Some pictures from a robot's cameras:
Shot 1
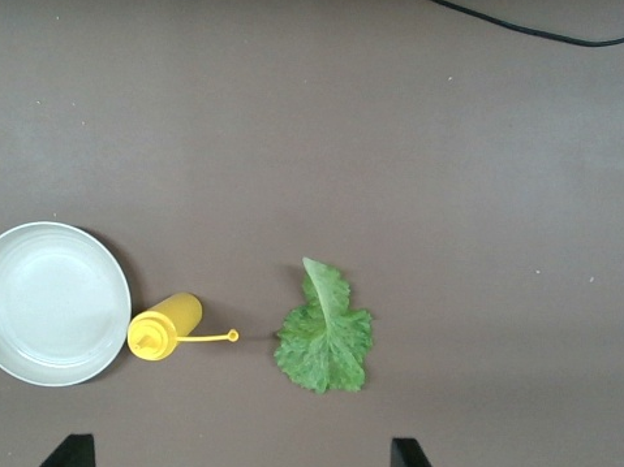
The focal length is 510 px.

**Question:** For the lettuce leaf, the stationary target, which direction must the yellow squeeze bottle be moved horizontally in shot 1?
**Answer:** right

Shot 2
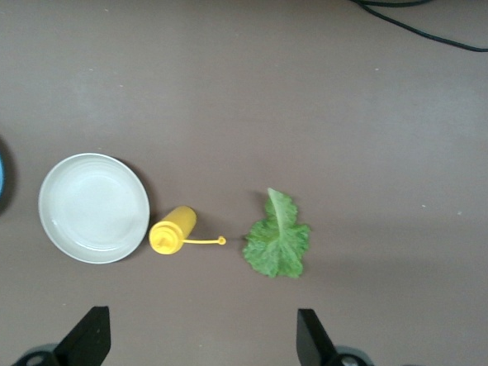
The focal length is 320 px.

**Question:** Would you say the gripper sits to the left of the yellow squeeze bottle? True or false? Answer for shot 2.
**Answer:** false

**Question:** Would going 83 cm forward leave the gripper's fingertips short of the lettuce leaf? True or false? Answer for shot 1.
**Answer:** false

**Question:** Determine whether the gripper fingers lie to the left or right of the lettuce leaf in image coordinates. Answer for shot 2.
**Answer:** left

